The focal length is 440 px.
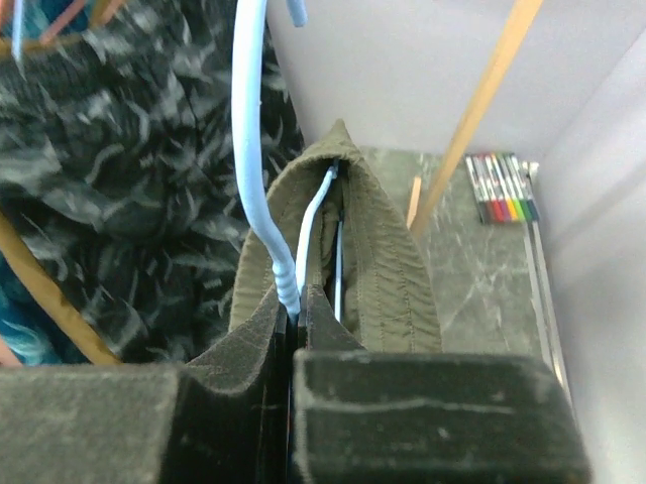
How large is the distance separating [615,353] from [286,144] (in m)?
0.54

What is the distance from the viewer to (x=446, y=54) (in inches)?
24.93

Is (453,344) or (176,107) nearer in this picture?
(176,107)

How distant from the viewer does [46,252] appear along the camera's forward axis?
343mm

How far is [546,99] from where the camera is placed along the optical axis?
684 mm

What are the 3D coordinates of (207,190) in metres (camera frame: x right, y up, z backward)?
(-0.159, 0.072, -0.600)

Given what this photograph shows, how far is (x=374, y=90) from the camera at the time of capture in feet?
2.29

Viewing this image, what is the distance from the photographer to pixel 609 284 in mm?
588

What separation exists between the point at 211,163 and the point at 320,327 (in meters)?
0.54

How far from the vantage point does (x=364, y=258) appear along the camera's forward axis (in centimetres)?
23.5

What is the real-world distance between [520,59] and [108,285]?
0.62 m

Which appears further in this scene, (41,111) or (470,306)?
(470,306)

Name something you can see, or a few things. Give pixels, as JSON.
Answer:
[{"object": "light-blue hanger", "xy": [249, 151]}]

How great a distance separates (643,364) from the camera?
52.1cm

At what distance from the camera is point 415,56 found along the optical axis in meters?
0.64

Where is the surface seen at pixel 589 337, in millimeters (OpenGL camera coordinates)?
(376, -134, -619)

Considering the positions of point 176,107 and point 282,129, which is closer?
point 176,107

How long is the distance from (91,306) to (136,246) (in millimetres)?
105
